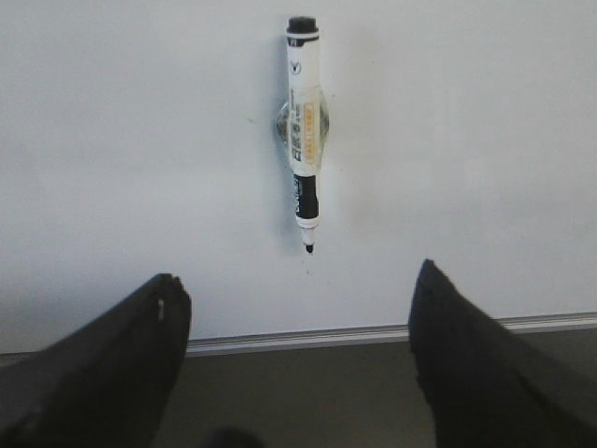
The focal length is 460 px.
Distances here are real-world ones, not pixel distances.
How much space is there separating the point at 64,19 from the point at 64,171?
8.6 centimetres

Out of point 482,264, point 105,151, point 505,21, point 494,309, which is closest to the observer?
point 505,21

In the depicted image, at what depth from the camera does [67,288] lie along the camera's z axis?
0.319 metres

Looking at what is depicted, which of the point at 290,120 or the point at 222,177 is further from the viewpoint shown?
the point at 222,177

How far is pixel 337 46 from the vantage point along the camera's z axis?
0.775 ft

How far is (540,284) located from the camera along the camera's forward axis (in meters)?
0.344

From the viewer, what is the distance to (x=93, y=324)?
8.7cm

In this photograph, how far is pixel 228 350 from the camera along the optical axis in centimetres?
36.5

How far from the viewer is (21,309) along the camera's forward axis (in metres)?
0.327

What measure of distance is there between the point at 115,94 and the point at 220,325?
0.183 metres

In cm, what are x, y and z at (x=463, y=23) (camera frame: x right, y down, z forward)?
(8.4, -10.2, 23.2)

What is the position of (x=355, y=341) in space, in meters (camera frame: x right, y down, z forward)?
(0.045, 0.092, 0.367)

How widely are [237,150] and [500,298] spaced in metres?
0.228

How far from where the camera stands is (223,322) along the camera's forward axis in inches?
13.70

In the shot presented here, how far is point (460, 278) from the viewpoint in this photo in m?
0.336

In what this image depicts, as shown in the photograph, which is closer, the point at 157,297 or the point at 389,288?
the point at 157,297

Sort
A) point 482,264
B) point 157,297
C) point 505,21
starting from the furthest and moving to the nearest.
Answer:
point 482,264 > point 505,21 > point 157,297

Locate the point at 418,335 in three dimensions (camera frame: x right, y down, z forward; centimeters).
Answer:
(2.9, 2.7, 11.4)

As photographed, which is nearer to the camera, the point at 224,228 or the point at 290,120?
the point at 290,120

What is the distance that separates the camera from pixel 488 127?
26.7 cm

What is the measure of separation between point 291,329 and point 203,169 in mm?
150

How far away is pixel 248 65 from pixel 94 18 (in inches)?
3.04

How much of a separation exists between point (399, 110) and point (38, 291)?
0.869ft
